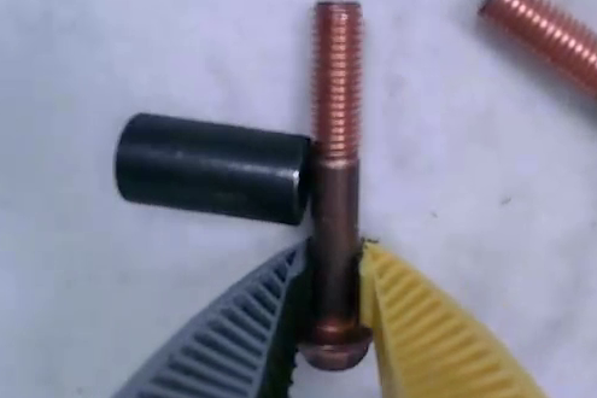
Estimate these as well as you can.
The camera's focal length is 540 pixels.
Q: Along its longest axis, how long is the loose sleeve at (211, 167) (cm)? Don't use digits.
A: four centimetres
Q: What's the grasp width for the loose sleeve at (211, 167) (cm)? Don't use digits.
A: two centimetres
Q: What's the range from the camera to the held bolt at (335, 186) (cm)? Don't use digits.
A: eleven centimetres
